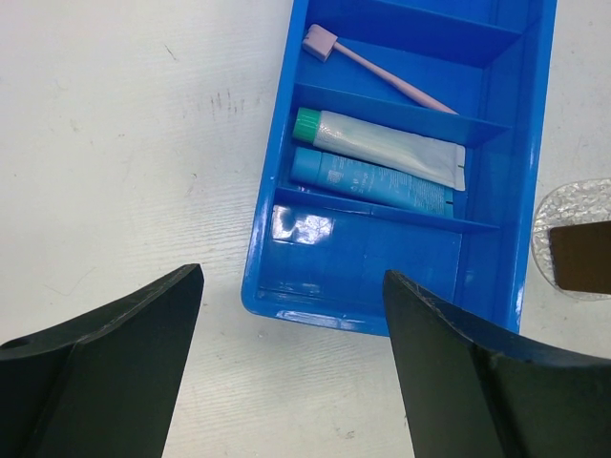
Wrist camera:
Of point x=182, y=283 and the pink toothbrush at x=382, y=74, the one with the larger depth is the pink toothbrush at x=382, y=74.
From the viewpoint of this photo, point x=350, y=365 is 33.7 cm away.
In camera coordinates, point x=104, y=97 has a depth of 33.2 cm.
